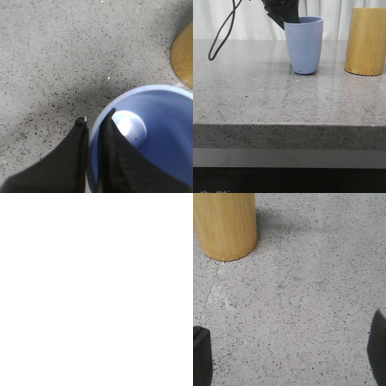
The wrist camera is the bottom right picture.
### Is the separation between the cylinder at (218,204) and the tool tip below 100 mm? Write 1 for yes and 0 for no.
0

